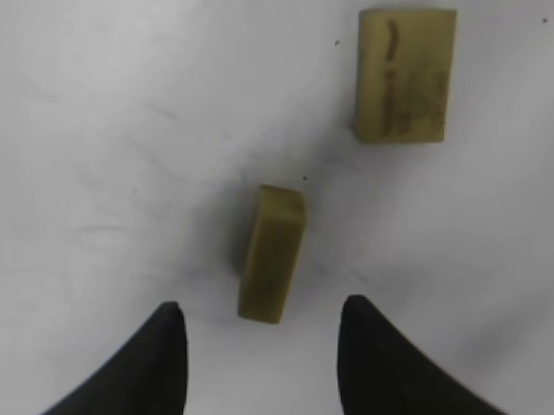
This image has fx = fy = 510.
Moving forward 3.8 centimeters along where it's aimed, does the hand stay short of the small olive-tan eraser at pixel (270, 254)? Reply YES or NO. NO
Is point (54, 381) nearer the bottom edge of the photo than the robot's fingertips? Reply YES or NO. YES
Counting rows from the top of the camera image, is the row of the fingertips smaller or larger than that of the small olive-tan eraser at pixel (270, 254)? larger
